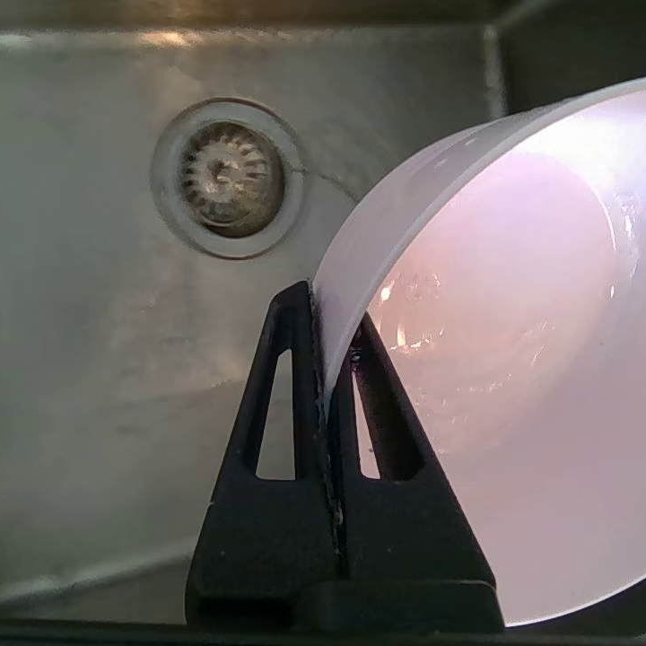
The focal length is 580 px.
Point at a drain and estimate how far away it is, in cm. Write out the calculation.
Position in the image: (228, 162)
Edges: (227, 100), (227, 257)
Apparent size = 257 − 100 = 157 px
Physical size ≈ 11.6 cm
Distance from the camera = focal length × physical size ÷ apparent size = 580 × 11.6 ÷ 157 = 42.9 cm
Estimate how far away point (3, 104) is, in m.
0.388
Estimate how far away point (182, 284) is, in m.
0.425
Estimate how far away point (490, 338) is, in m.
0.171
